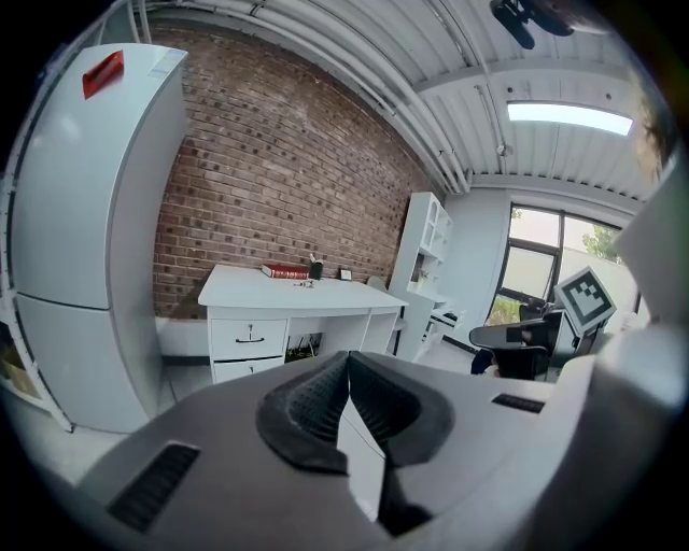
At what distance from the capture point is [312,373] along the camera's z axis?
7.6 cm

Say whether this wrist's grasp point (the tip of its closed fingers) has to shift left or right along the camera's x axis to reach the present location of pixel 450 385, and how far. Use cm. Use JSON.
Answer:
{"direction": "right", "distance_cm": 4.0}

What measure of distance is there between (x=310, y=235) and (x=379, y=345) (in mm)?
1039

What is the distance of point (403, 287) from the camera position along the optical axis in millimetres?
1736

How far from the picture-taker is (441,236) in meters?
1.981

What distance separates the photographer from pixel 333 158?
1133 mm

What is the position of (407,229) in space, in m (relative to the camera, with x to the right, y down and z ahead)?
(0.726, -0.515, 1.758)

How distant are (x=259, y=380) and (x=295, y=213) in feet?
3.839

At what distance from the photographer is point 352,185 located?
131.0cm

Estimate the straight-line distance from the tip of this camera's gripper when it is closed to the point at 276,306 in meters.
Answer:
0.516

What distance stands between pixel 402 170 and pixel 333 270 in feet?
4.691

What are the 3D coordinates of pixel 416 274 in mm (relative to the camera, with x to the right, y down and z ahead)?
(992, 6, 2132)

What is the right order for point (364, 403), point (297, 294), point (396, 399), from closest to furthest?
point (396, 399)
point (364, 403)
point (297, 294)

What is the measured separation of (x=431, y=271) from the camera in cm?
207.8

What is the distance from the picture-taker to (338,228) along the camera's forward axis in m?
1.337

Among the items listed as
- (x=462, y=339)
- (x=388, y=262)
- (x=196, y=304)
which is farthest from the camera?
(x=462, y=339)

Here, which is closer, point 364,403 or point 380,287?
point 364,403

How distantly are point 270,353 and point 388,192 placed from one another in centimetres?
174.3

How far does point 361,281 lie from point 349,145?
1.278m

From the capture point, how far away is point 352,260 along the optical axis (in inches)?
59.95

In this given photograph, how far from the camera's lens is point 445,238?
6.880ft

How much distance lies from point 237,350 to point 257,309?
0.220 m

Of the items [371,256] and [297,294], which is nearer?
[297,294]

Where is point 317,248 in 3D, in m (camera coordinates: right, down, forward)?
(-0.214, -0.210, 1.263)

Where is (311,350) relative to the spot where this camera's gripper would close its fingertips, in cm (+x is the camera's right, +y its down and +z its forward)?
(-29.6, 62.1, 124.0)

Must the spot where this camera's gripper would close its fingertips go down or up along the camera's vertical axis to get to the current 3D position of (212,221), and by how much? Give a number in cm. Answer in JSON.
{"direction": "up", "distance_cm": 37.0}

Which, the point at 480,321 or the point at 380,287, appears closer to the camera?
the point at 380,287
